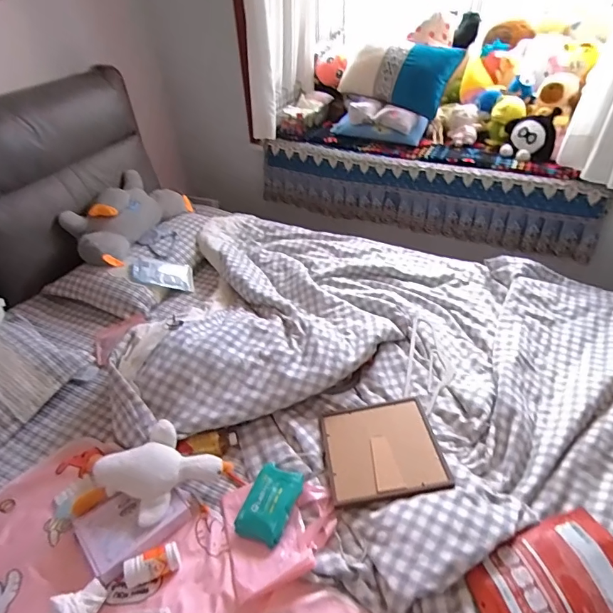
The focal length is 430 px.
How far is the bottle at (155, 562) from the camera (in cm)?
88.3
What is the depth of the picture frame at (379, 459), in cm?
105.0
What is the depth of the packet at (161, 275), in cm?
162.2
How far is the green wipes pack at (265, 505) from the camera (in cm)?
96.1
